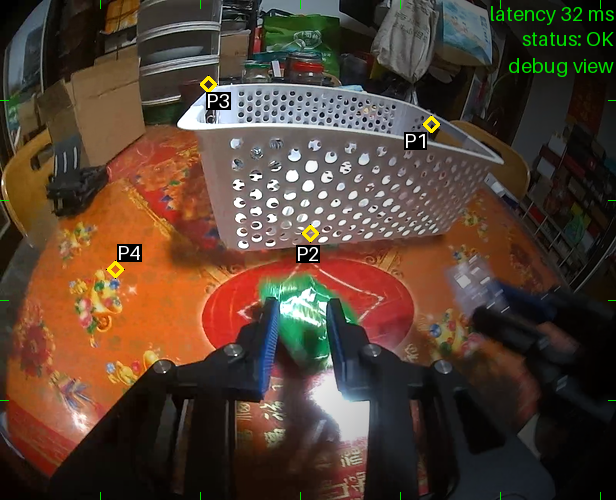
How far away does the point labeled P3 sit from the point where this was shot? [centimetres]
46.9
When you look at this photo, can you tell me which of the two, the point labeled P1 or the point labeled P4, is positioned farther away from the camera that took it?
point labeled P1
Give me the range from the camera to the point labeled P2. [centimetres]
21.3
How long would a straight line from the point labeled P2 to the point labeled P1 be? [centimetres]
28.9
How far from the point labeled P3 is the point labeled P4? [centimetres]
51.8
